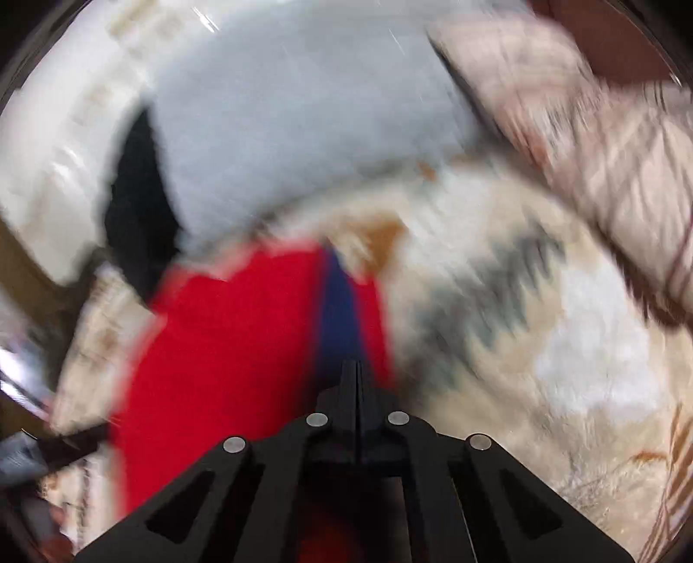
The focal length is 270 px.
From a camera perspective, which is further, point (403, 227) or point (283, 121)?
point (283, 121)

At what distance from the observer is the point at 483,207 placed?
197 millimetres

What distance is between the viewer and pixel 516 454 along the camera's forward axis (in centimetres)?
9.0

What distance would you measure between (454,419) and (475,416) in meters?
0.01

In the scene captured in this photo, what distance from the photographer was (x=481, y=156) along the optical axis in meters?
0.25

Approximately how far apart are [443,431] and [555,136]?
25.1cm

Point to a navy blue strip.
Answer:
(340, 316)

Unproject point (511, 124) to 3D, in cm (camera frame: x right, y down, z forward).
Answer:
(15.2, -16.5, 18.2)

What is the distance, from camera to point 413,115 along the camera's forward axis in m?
0.24

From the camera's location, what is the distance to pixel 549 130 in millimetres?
155

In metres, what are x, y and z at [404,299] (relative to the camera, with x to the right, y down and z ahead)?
(0.035, 0.002, 0.174)

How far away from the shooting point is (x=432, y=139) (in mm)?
259

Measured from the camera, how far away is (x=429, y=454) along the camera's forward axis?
62 mm

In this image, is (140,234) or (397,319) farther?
(140,234)

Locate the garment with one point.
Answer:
[234, 347]

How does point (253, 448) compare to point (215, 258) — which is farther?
point (215, 258)

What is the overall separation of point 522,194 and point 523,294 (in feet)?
0.38

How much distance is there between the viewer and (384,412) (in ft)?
0.28

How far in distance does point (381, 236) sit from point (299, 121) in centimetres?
17.0
